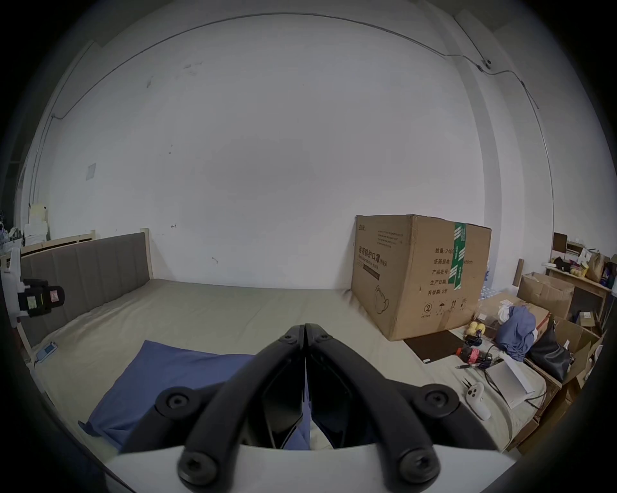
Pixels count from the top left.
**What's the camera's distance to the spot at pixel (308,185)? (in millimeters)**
Close to 1102 mm.

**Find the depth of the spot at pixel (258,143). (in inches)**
It's 40.6 in away.

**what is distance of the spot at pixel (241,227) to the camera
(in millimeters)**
That's 1106 mm.

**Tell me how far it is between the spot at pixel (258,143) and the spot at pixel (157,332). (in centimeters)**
My estimate is 117.3 cm.

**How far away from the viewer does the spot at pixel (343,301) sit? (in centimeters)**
It's 101.3 cm away.

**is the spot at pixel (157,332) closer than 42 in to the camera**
Yes

